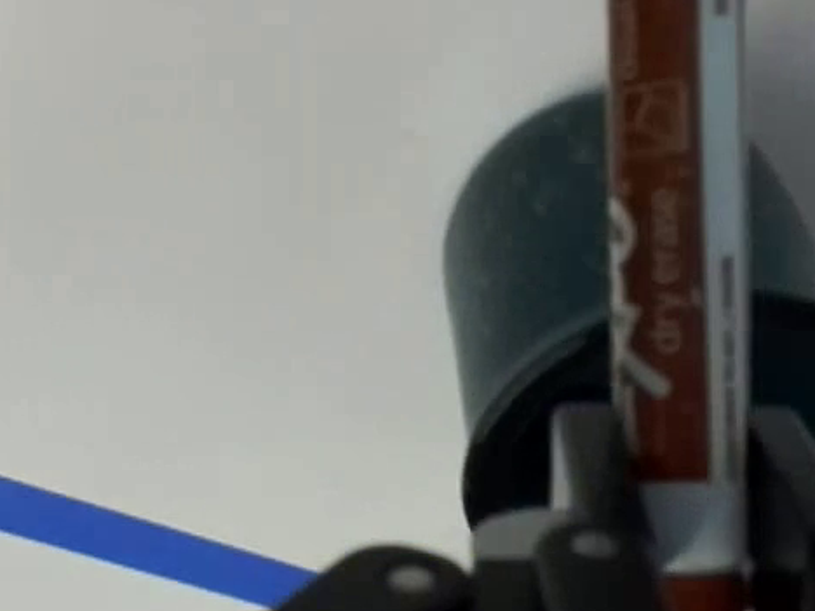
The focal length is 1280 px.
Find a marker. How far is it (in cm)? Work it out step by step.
Pixel: (678, 223)
Edges: (610, 276), (749, 272)
Span in pixels = sqrt((749 - 610)^2 + (276 - 272)^2) = 139 px
Real span ≈ 1.7 cm
Distance = focal length * real span / span in pixels = 1280 * 1.7 / 139 = 15.7 cm
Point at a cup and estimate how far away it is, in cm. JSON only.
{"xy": [532, 239], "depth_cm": 30.9}
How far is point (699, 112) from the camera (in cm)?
15.4
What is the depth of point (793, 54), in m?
0.334
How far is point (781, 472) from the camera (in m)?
0.149
